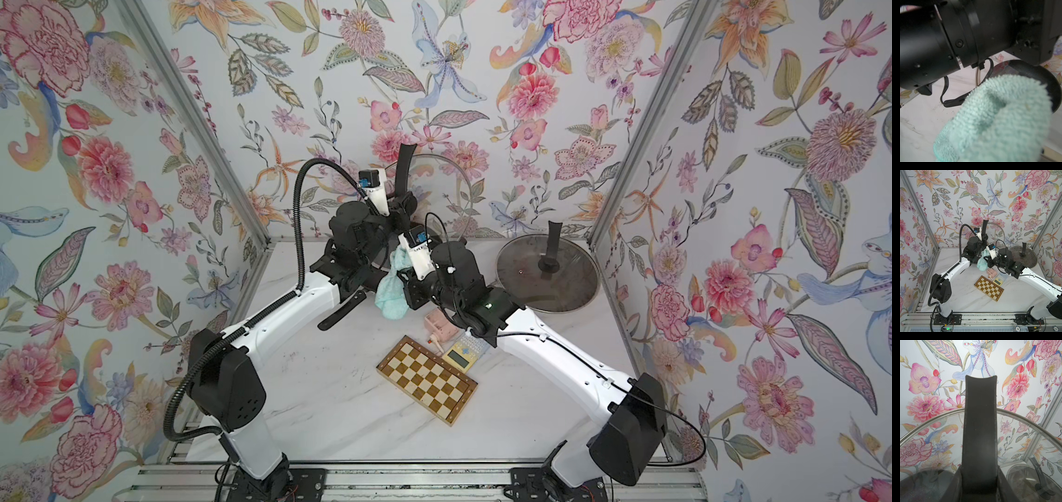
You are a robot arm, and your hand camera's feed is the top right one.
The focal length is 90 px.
Operator: Of the spot at pixel (x=977, y=14) and the spot at pixel (x=1055, y=50), which sits deeper in the scene?
Robot: The spot at pixel (x=1055, y=50) lies farther out.
Operator: Say the depth of the spot at pixel (x=935, y=20).
Robot: About 58 mm.
Operator: By what amount is the pan located at (x=1053, y=86) deeper than the spot at pixel (x=944, y=30)?
Robot: About 331 mm.
Operator: Say whether the spot at pixel (x=1057, y=64) is located less than 600 mm from the camera that shot this.
Robot: Yes.
Operator: What's the z-distance of the spot at pixel (x=950, y=52) from the camera?
Robot: 64 mm.
Operator: Range to the spot at pixel (x=958, y=26)?
Robot: Somewhere near 61 mm.
